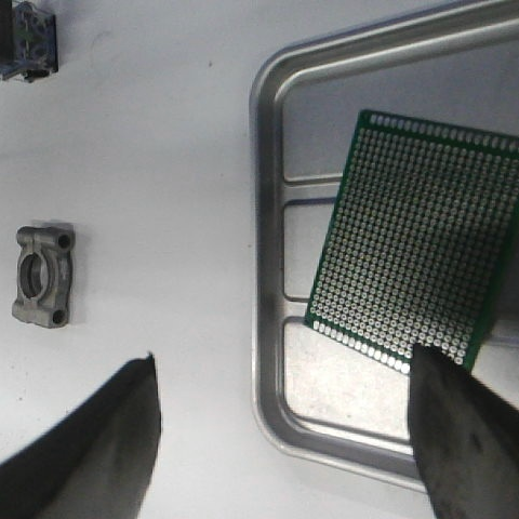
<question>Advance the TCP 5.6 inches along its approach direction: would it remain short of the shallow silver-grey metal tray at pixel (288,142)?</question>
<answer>no</answer>
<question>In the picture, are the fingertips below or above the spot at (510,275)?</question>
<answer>below</answer>
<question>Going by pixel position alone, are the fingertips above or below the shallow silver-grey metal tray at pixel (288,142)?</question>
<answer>below</answer>
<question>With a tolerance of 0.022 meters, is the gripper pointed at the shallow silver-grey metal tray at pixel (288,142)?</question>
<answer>no</answer>
